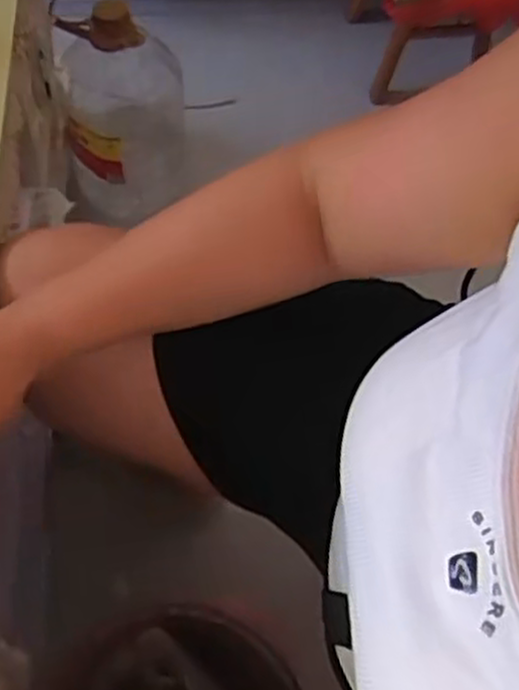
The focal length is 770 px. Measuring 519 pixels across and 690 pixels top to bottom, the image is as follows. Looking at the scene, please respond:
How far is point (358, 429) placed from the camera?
41.3cm

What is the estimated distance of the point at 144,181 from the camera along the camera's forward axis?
3.731 ft

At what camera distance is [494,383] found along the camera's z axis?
0.328m

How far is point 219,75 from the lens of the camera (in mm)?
1330

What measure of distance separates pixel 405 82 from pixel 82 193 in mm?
563

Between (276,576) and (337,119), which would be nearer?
(276,576)

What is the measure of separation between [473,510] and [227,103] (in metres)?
1.073

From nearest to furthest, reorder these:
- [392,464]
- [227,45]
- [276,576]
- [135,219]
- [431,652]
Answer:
[431,652] → [392,464] → [276,576] → [135,219] → [227,45]

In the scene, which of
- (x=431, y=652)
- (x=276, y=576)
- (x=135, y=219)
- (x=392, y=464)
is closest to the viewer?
(x=431, y=652)

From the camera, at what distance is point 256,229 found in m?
0.451

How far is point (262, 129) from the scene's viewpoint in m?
1.269

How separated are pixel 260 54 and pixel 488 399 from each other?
3.838 ft

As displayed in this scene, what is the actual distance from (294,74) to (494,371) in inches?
44.88

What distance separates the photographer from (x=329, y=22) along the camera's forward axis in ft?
4.531

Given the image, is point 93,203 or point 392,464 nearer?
point 392,464

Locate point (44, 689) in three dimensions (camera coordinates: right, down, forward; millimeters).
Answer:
(-175, 278, 650)

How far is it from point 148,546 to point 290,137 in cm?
69.4

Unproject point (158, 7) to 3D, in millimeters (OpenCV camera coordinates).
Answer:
(-185, -621, 1361)

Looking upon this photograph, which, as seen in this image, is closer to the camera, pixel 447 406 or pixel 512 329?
pixel 512 329

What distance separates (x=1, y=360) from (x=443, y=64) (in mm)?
1040

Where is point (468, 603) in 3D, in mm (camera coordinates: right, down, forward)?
(86, 105, 331)

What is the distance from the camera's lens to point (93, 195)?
46.97 inches

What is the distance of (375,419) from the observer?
0.402 metres
